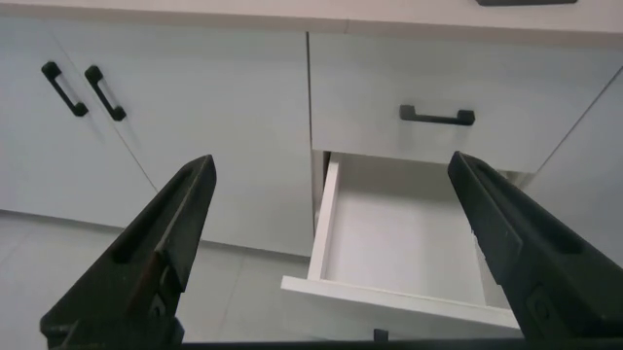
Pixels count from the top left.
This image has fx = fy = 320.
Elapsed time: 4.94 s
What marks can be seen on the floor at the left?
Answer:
The floor has thin straight lines that look like the seams between tiles.
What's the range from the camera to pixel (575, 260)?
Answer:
Close to 77 mm.
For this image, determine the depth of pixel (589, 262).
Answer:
About 76 mm from the camera.
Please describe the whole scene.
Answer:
A gripper with two dark fingers is pointed at a row of pale cabinets with black handles under a light countertop. Below a closed drawer, another drawer is pulled out, and its inside looks empty. A pale tiled floor shows beneath the cabinets.
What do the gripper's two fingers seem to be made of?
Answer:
Black plastic or rubber
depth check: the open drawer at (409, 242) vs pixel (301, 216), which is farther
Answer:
That's pixel (301, 216).
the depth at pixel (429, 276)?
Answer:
It's 603 mm away.
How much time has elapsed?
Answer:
The elapsed time is 4.94 s.
